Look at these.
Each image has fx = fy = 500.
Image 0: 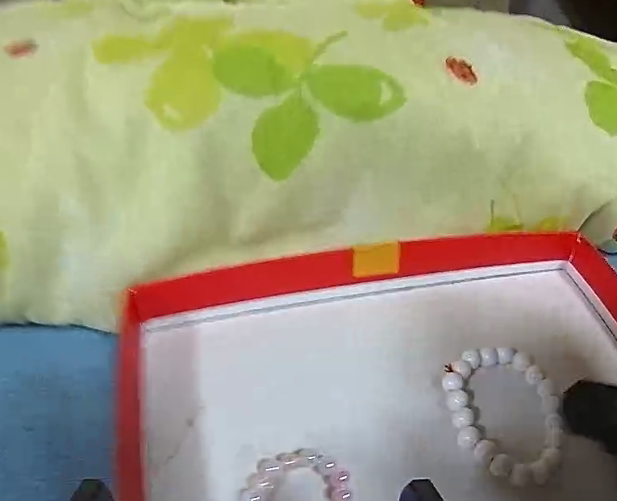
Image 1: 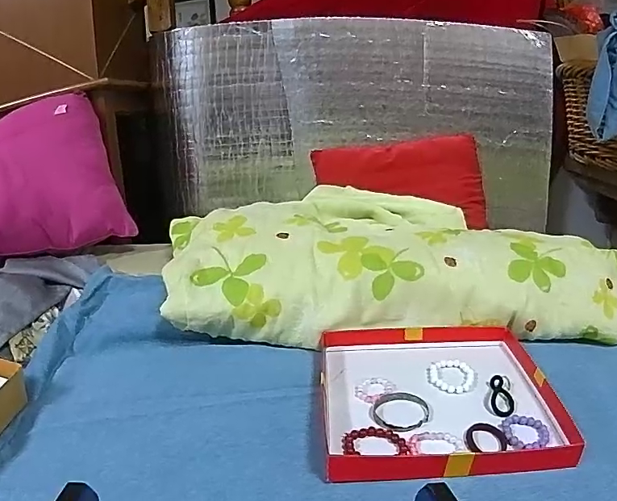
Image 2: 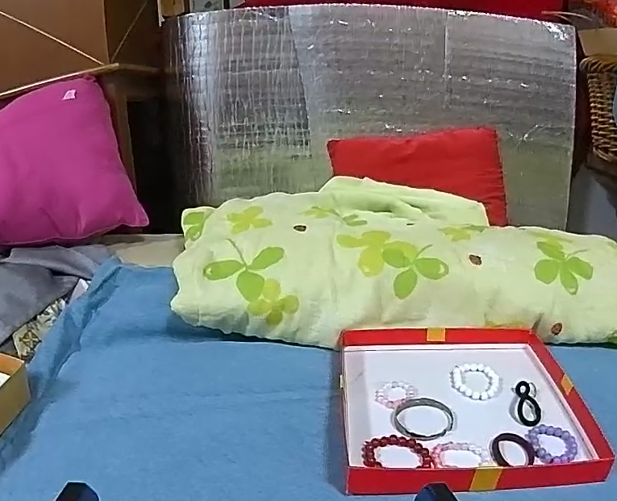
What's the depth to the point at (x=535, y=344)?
0.596 m
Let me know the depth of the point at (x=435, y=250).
0.654 m
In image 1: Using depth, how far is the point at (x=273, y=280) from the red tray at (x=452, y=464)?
0.356 m
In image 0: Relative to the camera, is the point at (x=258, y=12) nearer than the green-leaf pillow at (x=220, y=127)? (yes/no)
no
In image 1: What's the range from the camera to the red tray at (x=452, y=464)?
0.409 m
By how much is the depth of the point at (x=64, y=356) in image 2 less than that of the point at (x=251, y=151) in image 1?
0.634 m
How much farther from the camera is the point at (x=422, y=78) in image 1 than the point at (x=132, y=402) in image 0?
0.986 m
